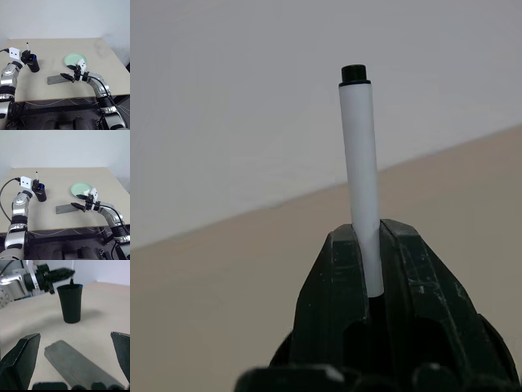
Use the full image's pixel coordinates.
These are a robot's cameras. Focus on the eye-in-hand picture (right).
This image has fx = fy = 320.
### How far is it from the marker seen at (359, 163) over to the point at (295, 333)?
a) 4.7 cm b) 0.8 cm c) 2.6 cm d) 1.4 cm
a)

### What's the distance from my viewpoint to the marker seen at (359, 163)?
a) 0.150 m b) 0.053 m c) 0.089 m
c)

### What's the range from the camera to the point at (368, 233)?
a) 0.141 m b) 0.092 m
b)

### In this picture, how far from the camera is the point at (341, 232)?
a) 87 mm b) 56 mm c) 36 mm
a)

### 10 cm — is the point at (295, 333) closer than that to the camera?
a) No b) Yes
b)

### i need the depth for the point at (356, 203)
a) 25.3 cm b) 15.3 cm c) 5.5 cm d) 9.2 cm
d)

